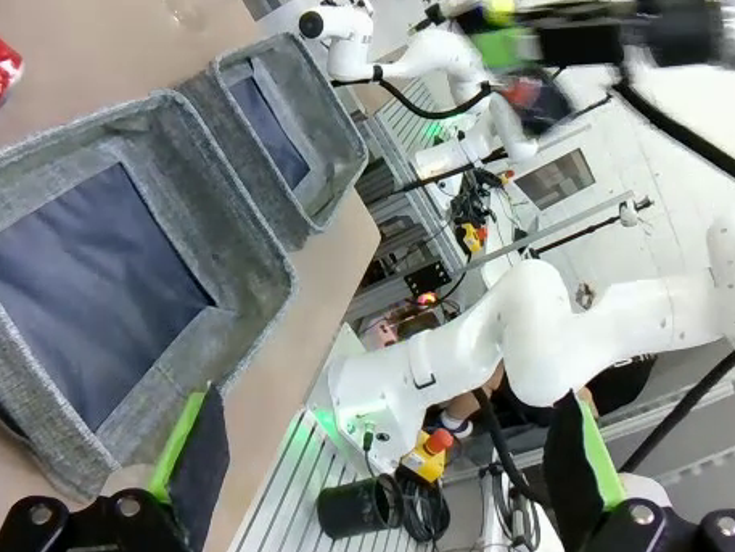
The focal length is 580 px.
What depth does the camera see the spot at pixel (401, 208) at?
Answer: 199.4 cm, roughly.
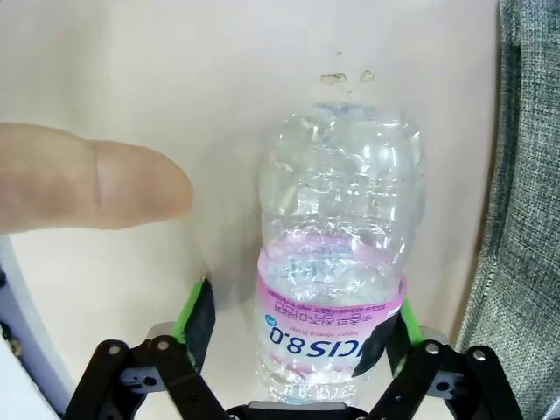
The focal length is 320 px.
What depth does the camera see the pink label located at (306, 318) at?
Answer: 9.5 cm, roughly.
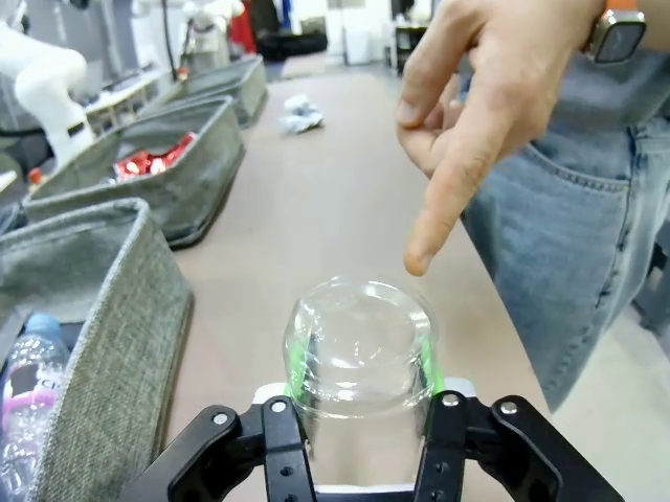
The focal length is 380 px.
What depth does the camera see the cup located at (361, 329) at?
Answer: 13.8 cm, roughly.
